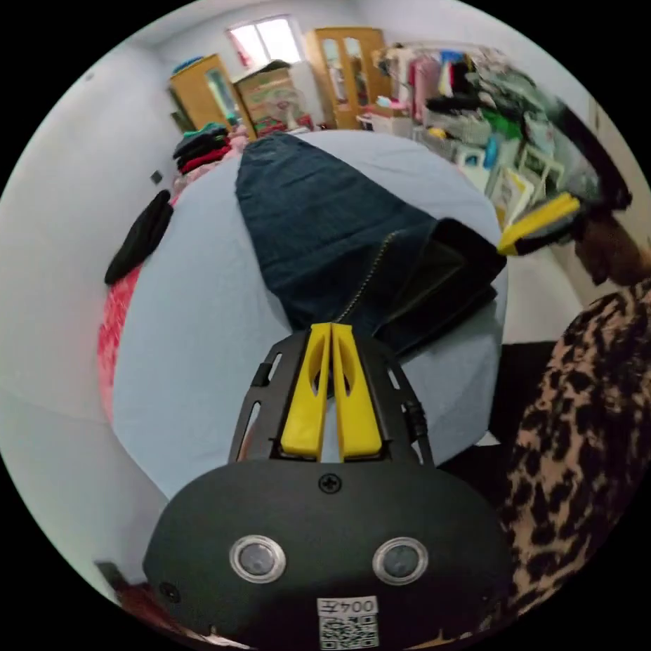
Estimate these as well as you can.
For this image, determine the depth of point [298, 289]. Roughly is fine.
38 cm.
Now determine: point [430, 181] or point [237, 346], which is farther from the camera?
Point [430, 181], I'd say.
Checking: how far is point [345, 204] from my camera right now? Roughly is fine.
The depth is 46 cm.
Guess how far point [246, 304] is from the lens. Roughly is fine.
Looks like 42 cm.
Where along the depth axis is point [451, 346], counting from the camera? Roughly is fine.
Point [451, 346] sits about 30 cm away.
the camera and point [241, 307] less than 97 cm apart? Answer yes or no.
yes
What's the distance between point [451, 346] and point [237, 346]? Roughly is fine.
I get 41 cm.
